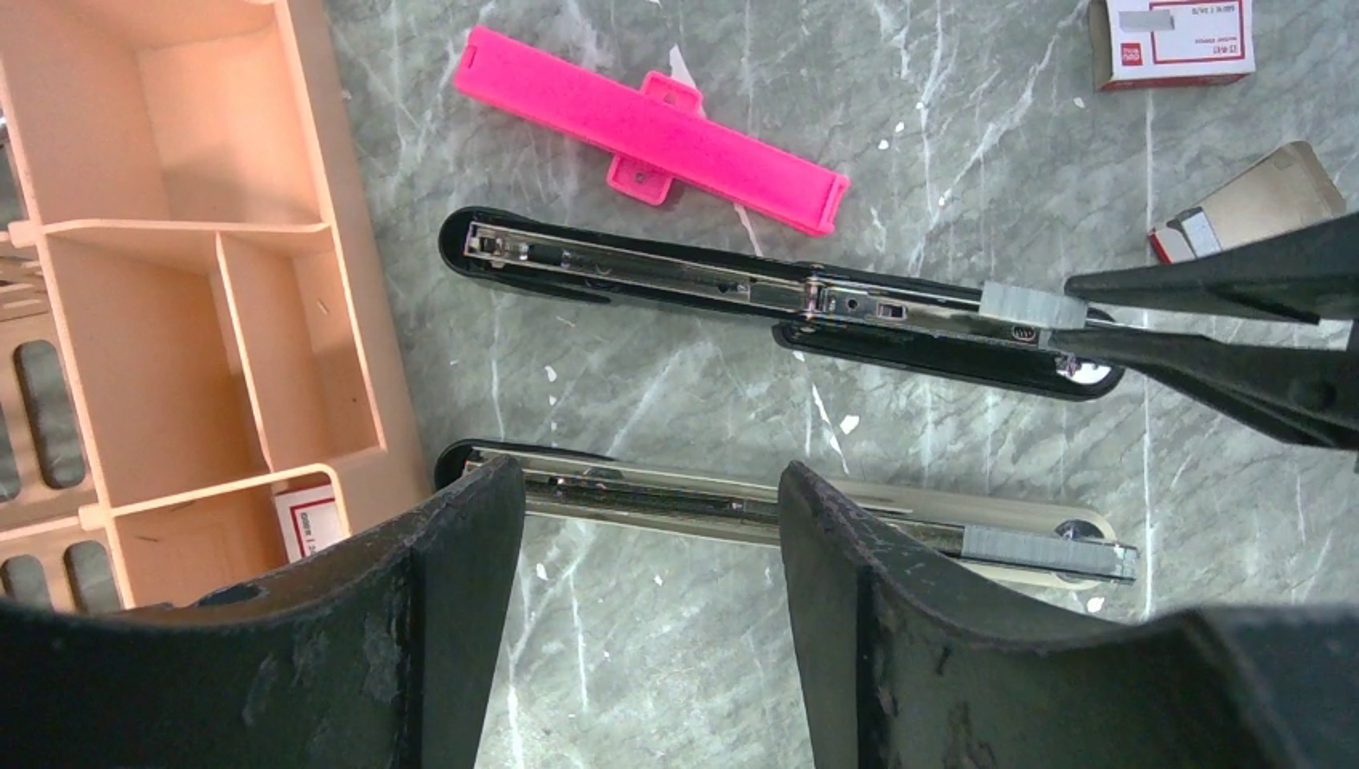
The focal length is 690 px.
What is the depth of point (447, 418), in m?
0.284
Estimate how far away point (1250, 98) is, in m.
0.313
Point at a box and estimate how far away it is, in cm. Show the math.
Location: (1167, 40)
Edges: (1093, 45), (1252, 45)
Span in pixels = 1252 - 1093 = 159 px
Physical span ≈ 6.9 cm
Depth = focal length * physical span / span in pixels = 690 * 6.9 / 159 = 29.9 cm
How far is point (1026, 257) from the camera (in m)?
0.305
